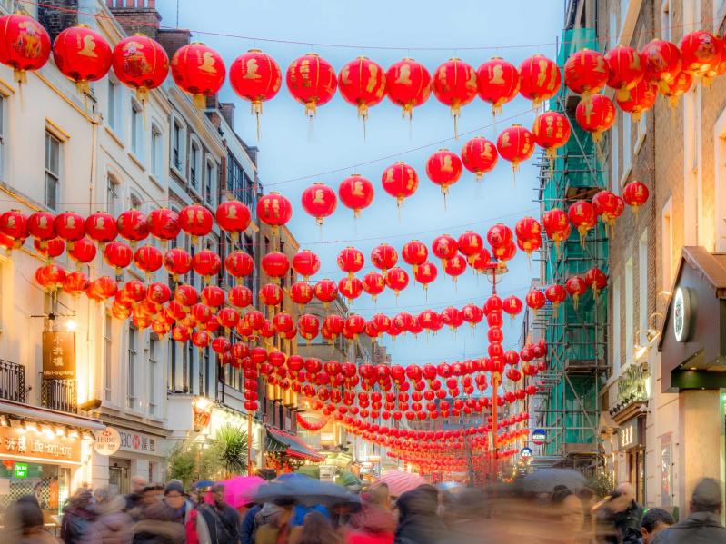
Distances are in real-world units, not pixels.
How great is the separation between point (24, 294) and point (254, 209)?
29.7 meters

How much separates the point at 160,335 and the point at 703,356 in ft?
68.2

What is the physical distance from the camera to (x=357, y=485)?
39.1 ft

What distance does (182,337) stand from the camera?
30.6m

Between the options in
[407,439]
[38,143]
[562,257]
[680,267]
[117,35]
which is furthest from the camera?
[407,439]

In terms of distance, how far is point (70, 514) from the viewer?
12.2 meters

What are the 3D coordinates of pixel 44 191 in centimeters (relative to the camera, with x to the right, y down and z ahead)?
(-661, -168, 2468)

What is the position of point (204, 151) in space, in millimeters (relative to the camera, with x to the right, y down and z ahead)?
(-5493, -4199, 41384)

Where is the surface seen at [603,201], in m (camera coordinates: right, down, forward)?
(4.01, -1.18, 19.97)

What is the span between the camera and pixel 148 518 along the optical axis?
973 centimetres

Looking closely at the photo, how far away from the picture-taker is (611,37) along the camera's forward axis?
89.2ft

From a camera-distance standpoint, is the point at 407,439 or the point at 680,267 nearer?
the point at 680,267

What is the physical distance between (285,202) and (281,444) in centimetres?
3514

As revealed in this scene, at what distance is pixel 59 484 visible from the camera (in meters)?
25.6

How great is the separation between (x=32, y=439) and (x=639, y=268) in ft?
41.1

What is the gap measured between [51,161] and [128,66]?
1300 cm

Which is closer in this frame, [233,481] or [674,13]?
[233,481]

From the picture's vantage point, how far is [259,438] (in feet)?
167

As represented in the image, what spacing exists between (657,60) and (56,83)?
50.8 ft

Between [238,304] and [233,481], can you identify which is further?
[238,304]

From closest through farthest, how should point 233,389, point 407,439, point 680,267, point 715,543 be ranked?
1. point 715,543
2. point 680,267
3. point 233,389
4. point 407,439

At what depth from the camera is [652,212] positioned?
22193mm

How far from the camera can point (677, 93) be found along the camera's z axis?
1403cm
